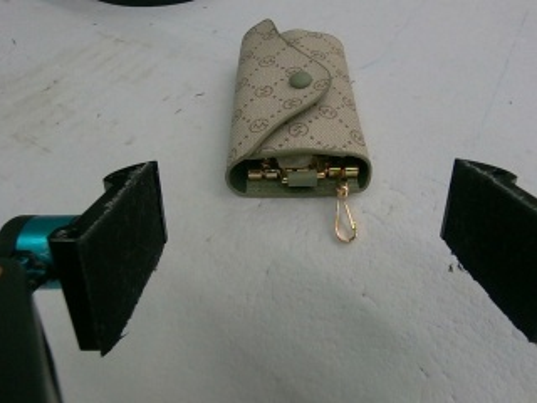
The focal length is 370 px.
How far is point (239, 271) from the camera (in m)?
0.142
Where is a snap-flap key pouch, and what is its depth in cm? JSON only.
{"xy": [297, 157], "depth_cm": 15.3}
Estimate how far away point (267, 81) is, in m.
0.170
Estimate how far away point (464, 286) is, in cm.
13.7
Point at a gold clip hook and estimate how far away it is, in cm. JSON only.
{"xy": [343, 188], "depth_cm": 15.9}
